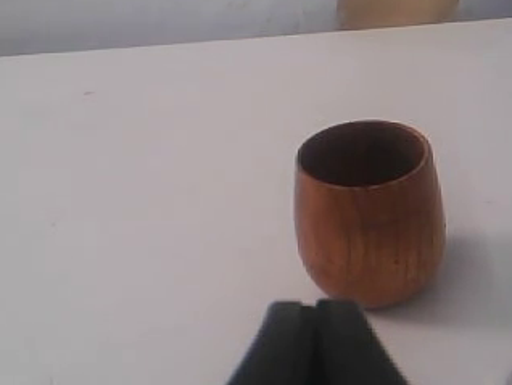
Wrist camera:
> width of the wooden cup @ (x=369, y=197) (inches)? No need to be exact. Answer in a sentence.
From the image, the width of the wooden cup @ (x=369, y=197) is estimated at 3 in.
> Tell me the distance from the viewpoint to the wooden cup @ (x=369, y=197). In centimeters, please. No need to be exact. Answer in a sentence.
The z-distance from the camera to the wooden cup @ (x=369, y=197) is 36 cm.
